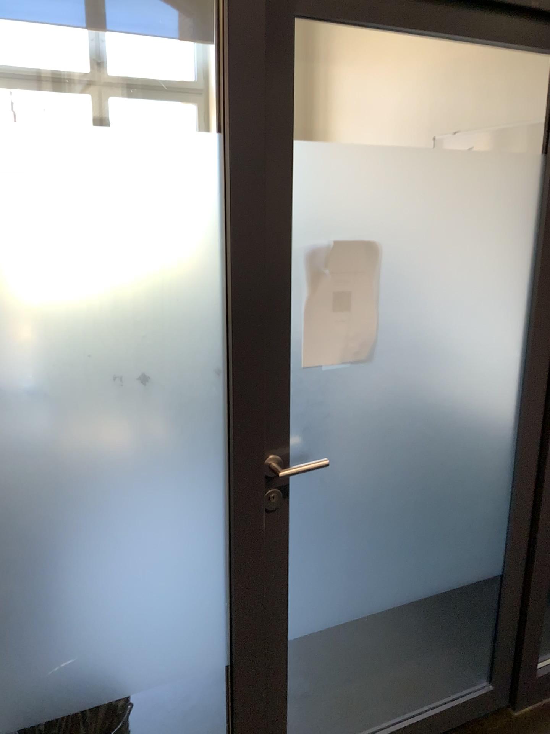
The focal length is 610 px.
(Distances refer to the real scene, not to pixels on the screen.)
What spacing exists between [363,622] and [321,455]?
1224 mm

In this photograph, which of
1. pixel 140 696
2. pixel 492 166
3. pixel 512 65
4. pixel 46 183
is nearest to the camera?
pixel 46 183

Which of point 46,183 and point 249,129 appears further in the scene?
point 249,129

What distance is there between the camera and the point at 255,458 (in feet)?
4.64

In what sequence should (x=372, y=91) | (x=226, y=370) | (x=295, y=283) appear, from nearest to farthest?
(x=226, y=370), (x=295, y=283), (x=372, y=91)

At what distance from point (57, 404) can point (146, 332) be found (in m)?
0.22

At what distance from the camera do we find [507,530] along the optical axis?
1873 mm

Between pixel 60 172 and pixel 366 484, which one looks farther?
pixel 366 484

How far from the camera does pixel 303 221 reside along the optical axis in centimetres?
137

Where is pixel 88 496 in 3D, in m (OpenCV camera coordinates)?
(-0.38, 0.28, 1.27)

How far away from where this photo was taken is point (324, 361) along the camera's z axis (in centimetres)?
147

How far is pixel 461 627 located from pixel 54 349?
6.58 ft

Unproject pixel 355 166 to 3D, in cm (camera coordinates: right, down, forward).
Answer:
(18, -44, 140)

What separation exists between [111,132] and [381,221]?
25.1 inches

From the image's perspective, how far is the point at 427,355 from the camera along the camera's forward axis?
1.60 metres

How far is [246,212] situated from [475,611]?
206 centimetres

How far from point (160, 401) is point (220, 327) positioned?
202mm

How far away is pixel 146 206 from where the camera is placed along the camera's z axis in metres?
1.20

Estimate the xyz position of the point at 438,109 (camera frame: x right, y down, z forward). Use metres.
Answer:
(1.00, -1.52, 3.75)

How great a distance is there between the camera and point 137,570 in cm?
136

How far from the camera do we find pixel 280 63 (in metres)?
1.25

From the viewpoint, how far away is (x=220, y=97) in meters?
1.18

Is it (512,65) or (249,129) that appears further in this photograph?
(512,65)
